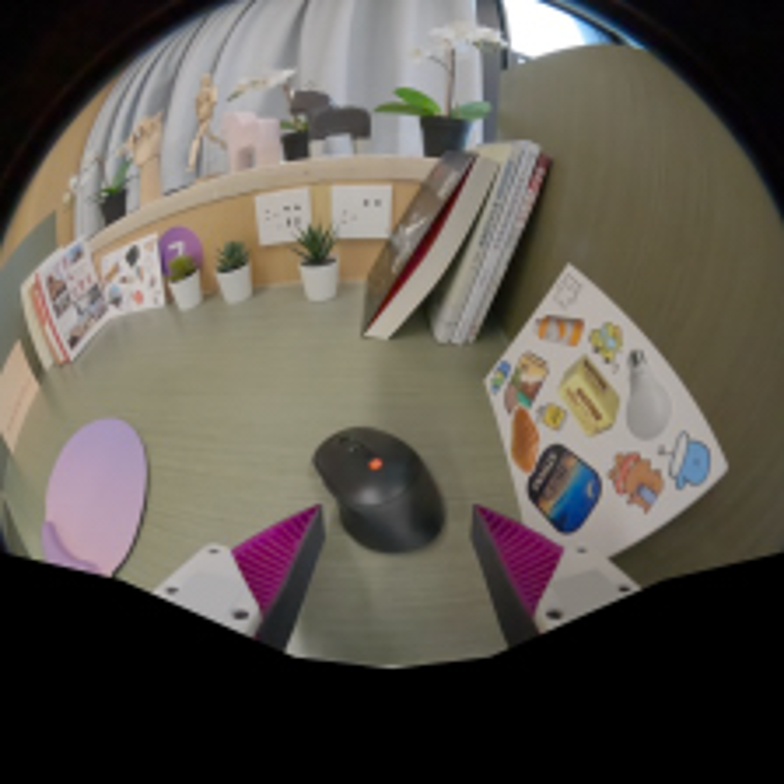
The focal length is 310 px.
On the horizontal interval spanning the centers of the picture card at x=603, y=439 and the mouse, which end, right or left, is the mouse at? left
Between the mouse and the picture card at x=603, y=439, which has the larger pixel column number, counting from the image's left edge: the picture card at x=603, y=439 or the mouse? the picture card
